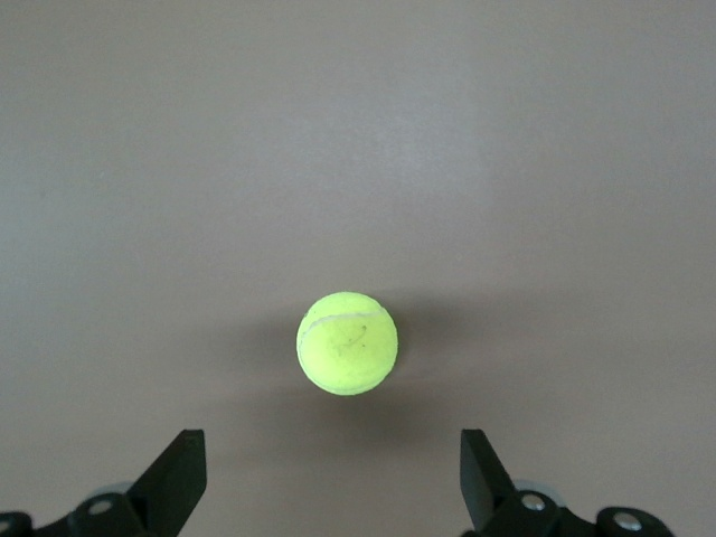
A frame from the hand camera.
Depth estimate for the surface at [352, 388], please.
10.3 in.
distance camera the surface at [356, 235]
11.8 in.
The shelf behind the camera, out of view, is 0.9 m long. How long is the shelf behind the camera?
0.9 m
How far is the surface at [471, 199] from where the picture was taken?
11.6 in.
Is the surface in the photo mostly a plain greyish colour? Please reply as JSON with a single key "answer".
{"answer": "yes"}
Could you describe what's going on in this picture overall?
A bright yellow-green tennis ball sits on a plain grey surface, with soft shadows around it. Two black gripper fingers reach in from the bottom corners, one on each side.
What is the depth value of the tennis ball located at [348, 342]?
9.9 in.
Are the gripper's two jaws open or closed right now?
The two jaws are open, with a wide gap between them.
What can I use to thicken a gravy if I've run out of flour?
Cornstarch mixed with cold water
